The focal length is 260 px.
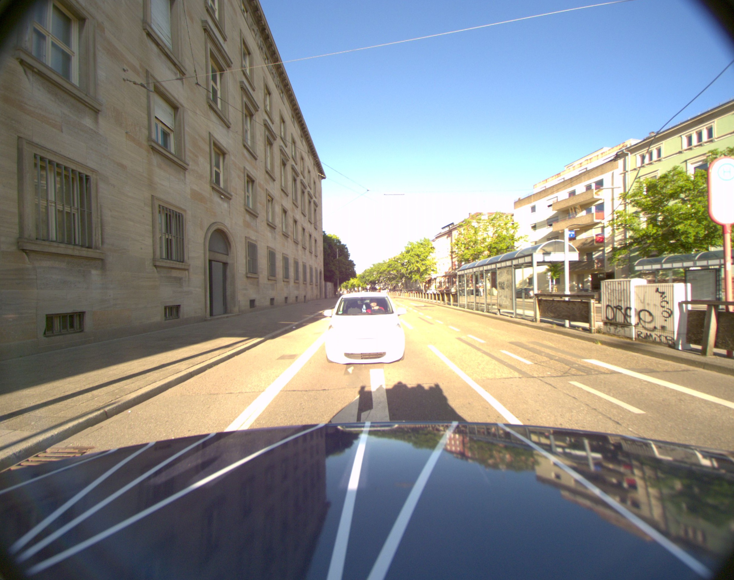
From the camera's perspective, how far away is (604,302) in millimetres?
6696

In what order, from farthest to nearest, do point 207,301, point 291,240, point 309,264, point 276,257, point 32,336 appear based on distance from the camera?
1. point 309,264
2. point 291,240
3. point 276,257
4. point 207,301
5. point 32,336

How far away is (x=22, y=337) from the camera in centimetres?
553

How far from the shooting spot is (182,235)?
10.2 m

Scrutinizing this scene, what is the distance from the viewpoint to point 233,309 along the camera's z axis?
1412 centimetres

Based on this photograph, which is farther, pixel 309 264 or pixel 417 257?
pixel 417 257

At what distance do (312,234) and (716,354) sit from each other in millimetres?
33122

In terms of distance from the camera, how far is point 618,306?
6335 millimetres

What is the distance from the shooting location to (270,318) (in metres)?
14.6

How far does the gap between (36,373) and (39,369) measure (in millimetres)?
337

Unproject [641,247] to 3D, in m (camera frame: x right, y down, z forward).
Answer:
(28.49, -4.69, 26.88)

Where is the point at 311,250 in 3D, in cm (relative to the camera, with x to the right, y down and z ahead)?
(-738, -557, 3363)

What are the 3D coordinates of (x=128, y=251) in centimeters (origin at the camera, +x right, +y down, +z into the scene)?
(-745, -128, 802)

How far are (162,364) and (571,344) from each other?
33.5 ft

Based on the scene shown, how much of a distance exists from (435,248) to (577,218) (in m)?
36.4

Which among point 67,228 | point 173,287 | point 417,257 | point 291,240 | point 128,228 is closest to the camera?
point 67,228

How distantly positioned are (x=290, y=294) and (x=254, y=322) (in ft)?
38.4

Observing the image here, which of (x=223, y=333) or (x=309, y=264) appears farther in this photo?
(x=309, y=264)

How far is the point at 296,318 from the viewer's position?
14747 mm

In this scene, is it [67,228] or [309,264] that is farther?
[309,264]

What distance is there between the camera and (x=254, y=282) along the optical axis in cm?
1659

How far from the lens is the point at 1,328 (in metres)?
5.21

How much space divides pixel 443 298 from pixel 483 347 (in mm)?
15058
